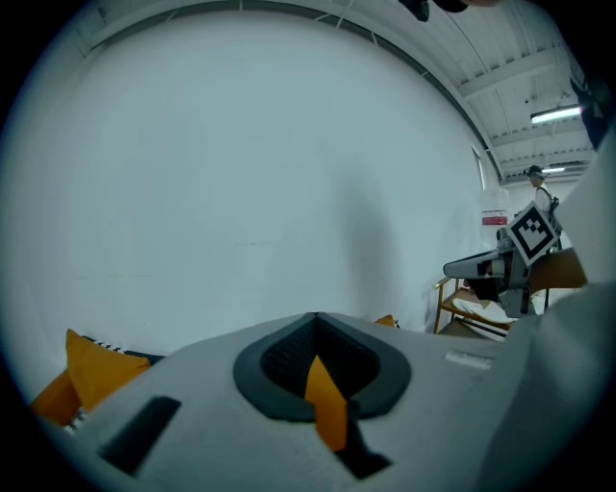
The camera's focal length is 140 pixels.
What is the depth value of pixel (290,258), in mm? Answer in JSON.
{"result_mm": 428}
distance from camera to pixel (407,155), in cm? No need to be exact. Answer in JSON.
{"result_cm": 59}
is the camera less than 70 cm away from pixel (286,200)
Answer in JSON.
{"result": true}
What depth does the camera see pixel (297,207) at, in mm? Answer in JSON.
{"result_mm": 429}
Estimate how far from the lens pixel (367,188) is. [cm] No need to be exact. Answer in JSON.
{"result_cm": 51}
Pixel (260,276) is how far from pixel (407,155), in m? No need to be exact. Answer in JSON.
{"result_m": 0.85}
